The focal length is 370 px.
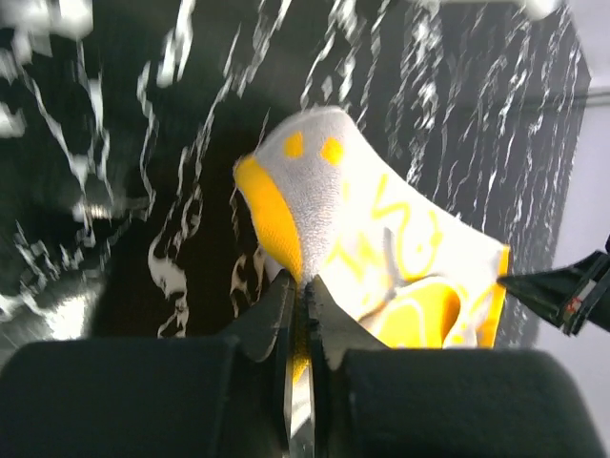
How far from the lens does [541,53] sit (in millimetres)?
552

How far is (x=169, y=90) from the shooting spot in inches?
7.65

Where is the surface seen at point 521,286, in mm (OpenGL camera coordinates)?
(279, -70, -477)

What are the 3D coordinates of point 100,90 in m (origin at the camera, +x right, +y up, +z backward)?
(-0.097, 0.067, -0.173)

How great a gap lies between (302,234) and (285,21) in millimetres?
165

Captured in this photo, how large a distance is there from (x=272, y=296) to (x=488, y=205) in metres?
0.45

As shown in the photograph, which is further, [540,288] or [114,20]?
[540,288]

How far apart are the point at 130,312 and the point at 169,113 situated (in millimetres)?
107

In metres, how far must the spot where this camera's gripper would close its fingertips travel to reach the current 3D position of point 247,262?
0.10

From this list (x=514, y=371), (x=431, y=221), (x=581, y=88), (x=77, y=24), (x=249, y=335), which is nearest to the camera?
(x=514, y=371)

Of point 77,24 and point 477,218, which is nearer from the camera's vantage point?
point 77,24

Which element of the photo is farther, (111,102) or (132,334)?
(132,334)

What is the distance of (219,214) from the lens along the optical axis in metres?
0.22

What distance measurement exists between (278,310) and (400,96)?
285mm

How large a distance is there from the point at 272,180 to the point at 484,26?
1.316ft

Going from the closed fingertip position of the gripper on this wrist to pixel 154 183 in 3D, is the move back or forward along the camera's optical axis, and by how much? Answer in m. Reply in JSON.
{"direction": "forward", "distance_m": 0.046}

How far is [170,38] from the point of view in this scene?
191 mm

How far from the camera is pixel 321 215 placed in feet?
0.51

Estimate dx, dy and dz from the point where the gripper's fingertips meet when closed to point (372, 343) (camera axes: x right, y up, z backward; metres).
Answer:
(0.016, -0.004, 0.072)

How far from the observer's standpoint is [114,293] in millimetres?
189

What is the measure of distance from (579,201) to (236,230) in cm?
83.0

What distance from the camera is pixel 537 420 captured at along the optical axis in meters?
0.03

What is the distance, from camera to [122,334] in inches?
7.65

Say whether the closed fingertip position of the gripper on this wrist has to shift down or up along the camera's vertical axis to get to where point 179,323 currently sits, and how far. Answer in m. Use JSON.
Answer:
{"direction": "down", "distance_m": 0.034}

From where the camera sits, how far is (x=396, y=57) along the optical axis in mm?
318

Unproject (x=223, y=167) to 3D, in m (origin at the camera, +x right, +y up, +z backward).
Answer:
(-0.049, 0.039, -0.221)

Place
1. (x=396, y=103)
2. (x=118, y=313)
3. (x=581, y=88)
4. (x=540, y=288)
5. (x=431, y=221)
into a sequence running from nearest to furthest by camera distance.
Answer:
(x=118, y=313) < (x=396, y=103) < (x=431, y=221) < (x=540, y=288) < (x=581, y=88)
